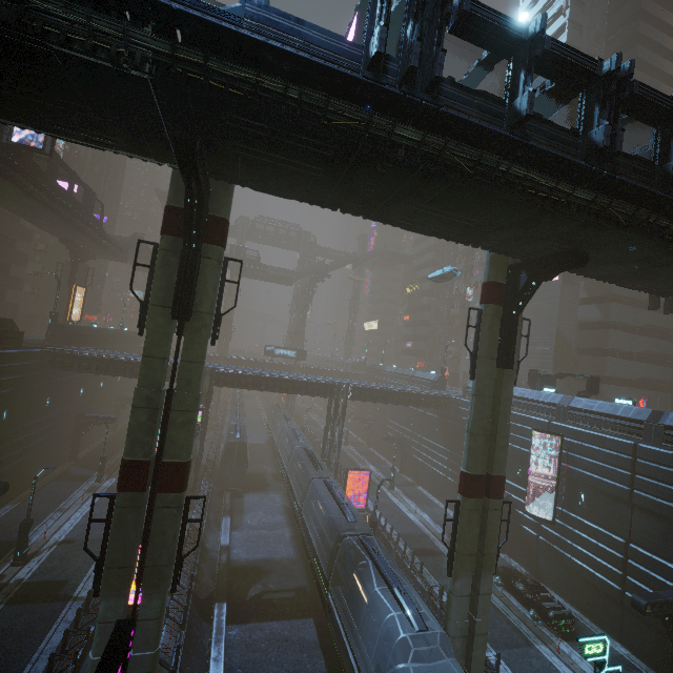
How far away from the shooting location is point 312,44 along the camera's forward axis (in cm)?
782

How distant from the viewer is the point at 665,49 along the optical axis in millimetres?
40188

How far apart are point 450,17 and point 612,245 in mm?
9552

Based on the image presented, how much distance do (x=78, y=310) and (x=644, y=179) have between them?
45.6 meters

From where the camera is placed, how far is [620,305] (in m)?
37.1

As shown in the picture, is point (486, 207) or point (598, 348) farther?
point (598, 348)

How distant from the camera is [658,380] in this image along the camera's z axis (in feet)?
133

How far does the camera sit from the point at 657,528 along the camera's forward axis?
19.3 meters

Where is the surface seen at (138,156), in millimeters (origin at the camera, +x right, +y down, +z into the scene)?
(-6411, -5833, 10883)

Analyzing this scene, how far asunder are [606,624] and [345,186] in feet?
98.3

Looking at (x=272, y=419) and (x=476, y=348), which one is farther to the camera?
(x=272, y=419)

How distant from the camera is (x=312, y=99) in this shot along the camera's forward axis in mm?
7859

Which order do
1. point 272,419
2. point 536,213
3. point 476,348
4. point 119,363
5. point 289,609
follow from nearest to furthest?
1. point 536,213
2. point 476,348
3. point 289,609
4. point 119,363
5. point 272,419

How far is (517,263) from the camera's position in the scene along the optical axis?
1555 cm

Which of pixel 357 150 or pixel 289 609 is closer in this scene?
pixel 357 150

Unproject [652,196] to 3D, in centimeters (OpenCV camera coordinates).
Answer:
(979, -435, 1043)

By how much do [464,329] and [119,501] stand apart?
58.7 meters

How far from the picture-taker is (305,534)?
24641 mm

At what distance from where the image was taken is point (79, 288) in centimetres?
3841

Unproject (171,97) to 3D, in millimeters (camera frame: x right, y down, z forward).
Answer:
(-3859, -5610, 7891)

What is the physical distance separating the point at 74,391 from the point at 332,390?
2643 cm

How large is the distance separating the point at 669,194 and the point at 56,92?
1747 cm

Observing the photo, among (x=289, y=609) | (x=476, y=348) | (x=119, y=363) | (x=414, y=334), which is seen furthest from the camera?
(x=414, y=334)
